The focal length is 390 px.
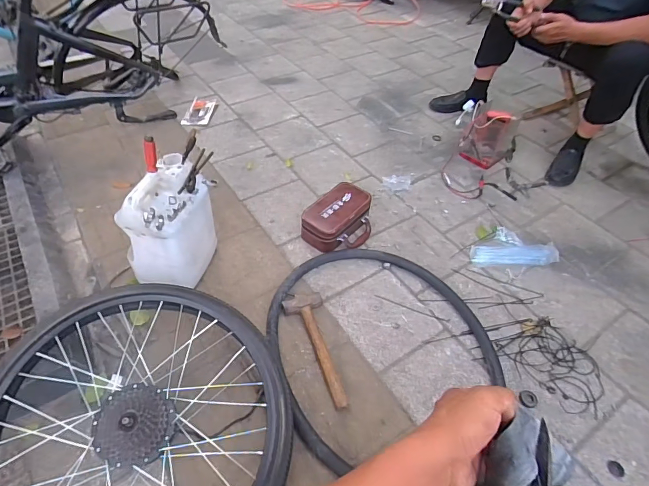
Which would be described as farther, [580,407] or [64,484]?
[580,407]

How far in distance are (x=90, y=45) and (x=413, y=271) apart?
1.281 meters

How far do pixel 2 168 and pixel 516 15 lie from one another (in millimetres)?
1729

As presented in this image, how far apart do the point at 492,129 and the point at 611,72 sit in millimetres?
347

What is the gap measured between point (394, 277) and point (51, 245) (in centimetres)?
103.2

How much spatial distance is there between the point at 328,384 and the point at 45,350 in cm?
64.4

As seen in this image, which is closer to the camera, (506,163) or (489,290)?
(489,290)

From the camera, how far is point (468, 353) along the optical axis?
103.0cm

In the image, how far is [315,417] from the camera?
0.924 m

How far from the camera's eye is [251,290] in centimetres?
111.0

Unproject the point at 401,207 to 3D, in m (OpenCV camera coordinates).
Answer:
(0.259, -0.122, 1.347)

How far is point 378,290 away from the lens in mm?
1143

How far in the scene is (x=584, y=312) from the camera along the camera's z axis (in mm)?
1094

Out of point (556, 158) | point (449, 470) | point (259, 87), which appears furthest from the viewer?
point (259, 87)

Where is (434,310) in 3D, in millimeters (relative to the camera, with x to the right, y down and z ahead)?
(307, 190, 1115)

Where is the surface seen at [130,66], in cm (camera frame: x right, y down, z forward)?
(-74.4, -67.7, 148.0)

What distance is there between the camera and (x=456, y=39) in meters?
2.145

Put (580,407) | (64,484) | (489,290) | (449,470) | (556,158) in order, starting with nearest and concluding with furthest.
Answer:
1. (449,470)
2. (64,484)
3. (580,407)
4. (489,290)
5. (556,158)

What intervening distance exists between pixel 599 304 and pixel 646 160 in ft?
1.842

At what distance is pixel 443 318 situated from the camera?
1.100 meters

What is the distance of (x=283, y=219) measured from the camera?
51.47 inches

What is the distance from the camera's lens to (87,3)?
1.178 meters

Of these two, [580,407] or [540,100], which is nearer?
[580,407]
